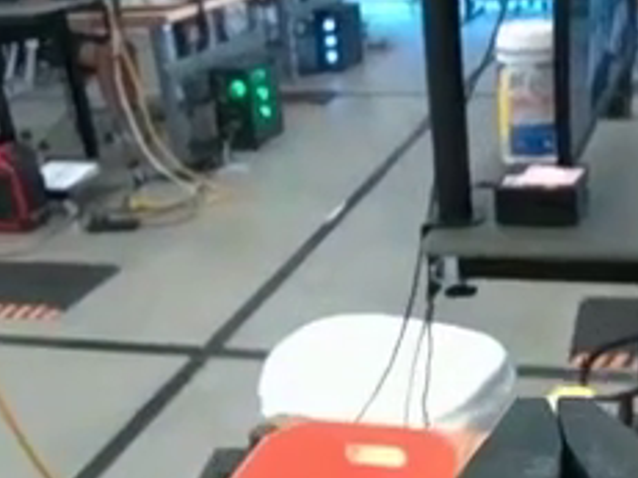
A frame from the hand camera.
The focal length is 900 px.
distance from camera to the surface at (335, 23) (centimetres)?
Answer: roughly 610.6 centimetres
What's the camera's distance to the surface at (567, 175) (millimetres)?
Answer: roughly 1144 millimetres
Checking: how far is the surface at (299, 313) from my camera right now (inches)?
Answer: roughly 126.5 inches
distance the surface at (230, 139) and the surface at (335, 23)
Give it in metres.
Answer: roughly 1.333 metres
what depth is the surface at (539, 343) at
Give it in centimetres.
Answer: roughly 284.4 centimetres
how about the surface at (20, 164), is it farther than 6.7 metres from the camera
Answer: no
